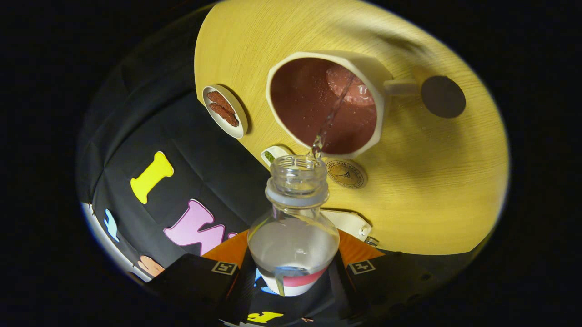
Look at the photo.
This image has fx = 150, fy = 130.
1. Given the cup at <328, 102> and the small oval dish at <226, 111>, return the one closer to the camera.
Should be the cup.
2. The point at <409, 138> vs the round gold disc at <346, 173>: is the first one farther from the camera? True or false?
false
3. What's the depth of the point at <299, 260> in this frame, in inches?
Approximately 3.1in.
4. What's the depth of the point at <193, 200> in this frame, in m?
The point at <193, 200> sits about 0.532m away.
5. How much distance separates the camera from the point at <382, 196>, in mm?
Close to 265mm.
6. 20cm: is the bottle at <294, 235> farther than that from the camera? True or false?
false
